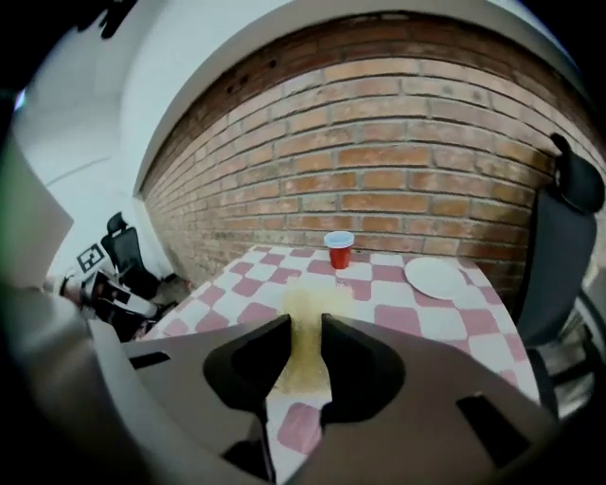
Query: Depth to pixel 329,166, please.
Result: 37.0 cm.
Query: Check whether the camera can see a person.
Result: No.
